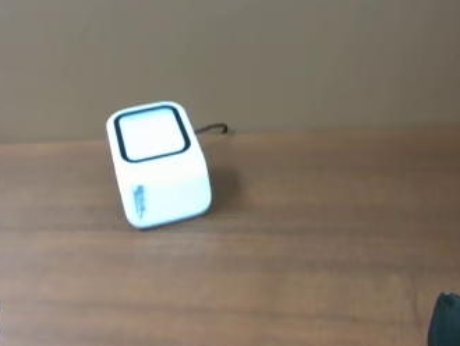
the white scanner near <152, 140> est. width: 9 cm
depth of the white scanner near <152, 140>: 47 cm
